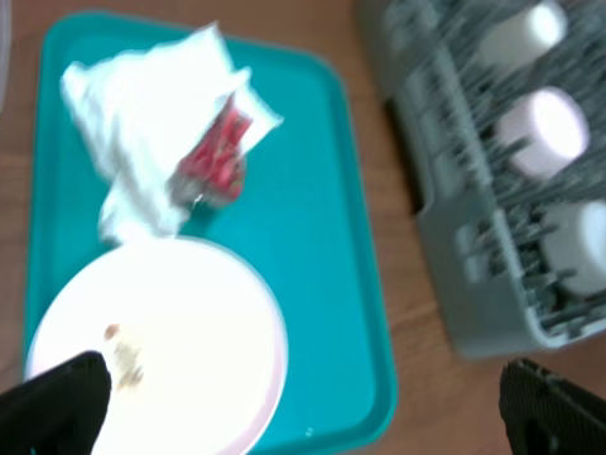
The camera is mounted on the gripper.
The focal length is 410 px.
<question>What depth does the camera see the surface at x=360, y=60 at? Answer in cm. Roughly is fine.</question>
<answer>Depth: 53 cm.</answer>
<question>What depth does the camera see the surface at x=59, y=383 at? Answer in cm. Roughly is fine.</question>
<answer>Depth: 8 cm.</answer>
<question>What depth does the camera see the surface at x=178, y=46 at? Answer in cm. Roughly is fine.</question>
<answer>Depth: 40 cm.</answer>
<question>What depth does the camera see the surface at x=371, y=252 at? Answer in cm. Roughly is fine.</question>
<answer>Depth: 43 cm.</answer>
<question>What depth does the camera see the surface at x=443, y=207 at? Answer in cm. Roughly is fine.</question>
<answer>Depth: 45 cm.</answer>
